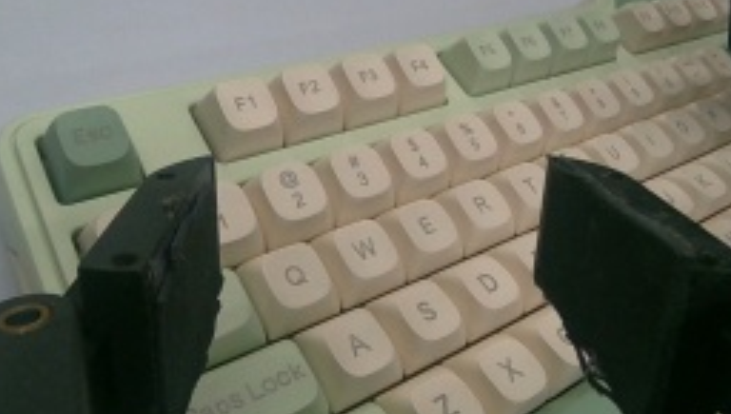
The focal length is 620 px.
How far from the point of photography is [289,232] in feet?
0.457

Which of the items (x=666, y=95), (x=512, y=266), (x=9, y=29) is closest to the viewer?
(x=512, y=266)

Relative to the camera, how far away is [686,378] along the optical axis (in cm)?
7.3

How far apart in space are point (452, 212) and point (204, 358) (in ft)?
0.266

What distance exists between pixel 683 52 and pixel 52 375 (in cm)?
25.6

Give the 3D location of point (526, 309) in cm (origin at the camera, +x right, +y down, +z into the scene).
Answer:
(3.8, 2.4, 15.1)

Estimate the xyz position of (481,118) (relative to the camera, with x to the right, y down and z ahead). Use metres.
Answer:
(0.033, -0.026, 0.182)

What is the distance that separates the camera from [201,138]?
15.2cm

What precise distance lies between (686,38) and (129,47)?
21.5 cm

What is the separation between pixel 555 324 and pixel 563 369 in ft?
0.037

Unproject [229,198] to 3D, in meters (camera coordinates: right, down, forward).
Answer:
(-0.030, -0.002, 0.135)

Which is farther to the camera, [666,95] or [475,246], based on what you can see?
[666,95]

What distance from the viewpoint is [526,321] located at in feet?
0.484

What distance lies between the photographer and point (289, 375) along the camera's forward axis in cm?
11.8

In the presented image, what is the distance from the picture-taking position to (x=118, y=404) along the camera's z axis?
2.82 inches

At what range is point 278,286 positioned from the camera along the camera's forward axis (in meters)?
0.128

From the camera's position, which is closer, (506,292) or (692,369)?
(692,369)

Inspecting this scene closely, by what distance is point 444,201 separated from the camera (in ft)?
0.526

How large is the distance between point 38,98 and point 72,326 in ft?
0.464

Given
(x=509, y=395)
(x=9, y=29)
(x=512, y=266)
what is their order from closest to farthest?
(x=509, y=395) < (x=512, y=266) < (x=9, y=29)

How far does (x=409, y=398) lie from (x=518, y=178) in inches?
2.89

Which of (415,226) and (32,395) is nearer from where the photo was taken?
(32,395)

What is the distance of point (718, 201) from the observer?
0.197m
